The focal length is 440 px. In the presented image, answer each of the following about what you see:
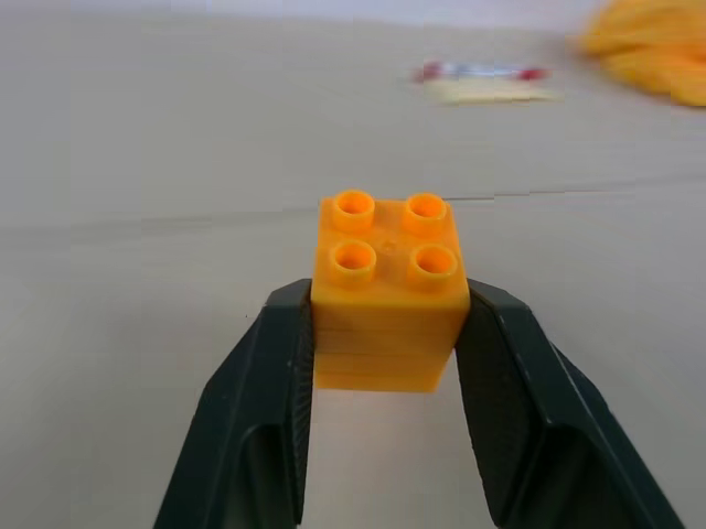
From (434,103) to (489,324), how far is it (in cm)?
33.2

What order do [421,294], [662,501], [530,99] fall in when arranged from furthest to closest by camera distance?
[530,99] > [421,294] > [662,501]

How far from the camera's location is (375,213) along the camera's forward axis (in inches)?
3.95

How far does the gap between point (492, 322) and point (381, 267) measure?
0.03m

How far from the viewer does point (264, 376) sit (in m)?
0.06

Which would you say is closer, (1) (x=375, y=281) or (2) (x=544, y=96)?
(1) (x=375, y=281)

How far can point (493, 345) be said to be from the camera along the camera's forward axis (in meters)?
0.07

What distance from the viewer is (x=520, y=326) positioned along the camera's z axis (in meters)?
0.07

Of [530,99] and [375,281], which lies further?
[530,99]

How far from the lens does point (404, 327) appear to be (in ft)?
0.29

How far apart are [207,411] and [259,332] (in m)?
0.01

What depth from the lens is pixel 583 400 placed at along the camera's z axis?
0.203ft

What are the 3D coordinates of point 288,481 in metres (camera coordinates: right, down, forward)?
(-0.009, 0.032, 0.064)

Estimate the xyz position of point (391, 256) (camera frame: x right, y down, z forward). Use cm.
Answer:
(0.8, -0.2, 9.2)

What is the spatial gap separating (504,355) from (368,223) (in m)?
0.04

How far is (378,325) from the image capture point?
0.09 m

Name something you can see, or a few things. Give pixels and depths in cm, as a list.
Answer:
- orange-yellow cube (389,289): 8.6 cm

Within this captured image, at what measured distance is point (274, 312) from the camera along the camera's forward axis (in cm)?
7.6
